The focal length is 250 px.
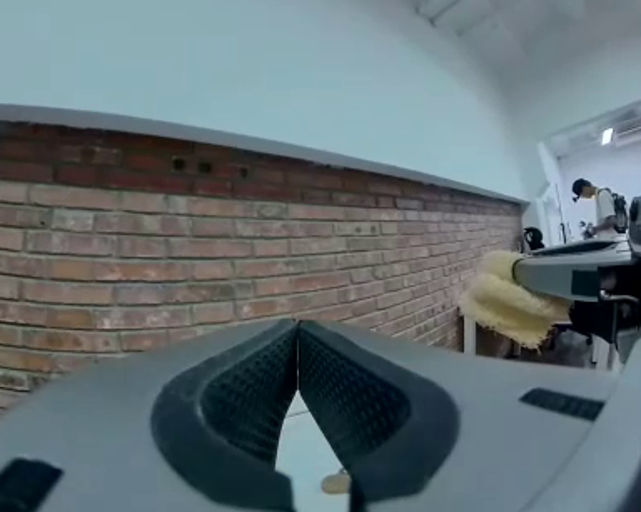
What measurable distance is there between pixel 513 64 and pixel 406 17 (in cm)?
233.8

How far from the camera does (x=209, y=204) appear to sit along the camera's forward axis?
0.64 meters

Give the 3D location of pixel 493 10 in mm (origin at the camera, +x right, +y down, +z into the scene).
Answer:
(1754, -2173, 1442)

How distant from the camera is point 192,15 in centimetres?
44.5

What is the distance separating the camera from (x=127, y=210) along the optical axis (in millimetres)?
515

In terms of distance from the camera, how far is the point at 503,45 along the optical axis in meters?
1.91

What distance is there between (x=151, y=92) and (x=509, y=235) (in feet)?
9.23

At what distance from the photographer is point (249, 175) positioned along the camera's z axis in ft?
2.32

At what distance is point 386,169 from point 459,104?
3.512 feet

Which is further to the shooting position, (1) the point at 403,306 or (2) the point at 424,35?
(2) the point at 424,35

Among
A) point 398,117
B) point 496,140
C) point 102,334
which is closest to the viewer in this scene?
point 102,334

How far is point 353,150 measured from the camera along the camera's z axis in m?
0.78

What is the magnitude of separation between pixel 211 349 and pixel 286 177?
29.81 inches

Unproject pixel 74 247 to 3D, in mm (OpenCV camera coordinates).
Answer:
(-573, 12, 442)

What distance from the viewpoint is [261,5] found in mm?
567

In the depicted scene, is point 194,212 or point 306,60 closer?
point 194,212

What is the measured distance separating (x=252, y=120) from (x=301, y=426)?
73.5cm

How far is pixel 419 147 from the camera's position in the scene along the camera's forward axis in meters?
1.03

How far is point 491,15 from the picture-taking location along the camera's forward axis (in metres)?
1.50

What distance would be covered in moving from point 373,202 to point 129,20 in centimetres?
103.4

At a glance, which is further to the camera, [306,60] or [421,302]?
[421,302]

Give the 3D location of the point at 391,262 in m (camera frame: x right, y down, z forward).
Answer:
(0.297, 0.033, 1.065)

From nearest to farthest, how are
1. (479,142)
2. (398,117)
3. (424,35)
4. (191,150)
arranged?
(191,150) → (398,117) → (424,35) → (479,142)
